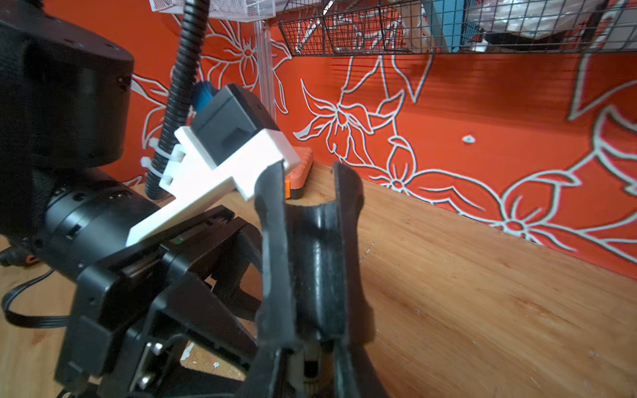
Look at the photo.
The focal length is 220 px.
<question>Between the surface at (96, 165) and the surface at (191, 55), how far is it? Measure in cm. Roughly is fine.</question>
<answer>10 centimeters</answer>
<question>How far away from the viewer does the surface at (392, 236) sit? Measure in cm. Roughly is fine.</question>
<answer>40 centimeters</answer>
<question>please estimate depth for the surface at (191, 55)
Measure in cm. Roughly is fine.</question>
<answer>10 centimeters</answer>
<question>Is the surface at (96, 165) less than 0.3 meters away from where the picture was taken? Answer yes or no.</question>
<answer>yes</answer>
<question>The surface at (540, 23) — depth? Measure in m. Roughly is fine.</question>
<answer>0.23 meters</answer>
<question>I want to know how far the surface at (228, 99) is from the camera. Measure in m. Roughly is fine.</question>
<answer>0.11 meters</answer>
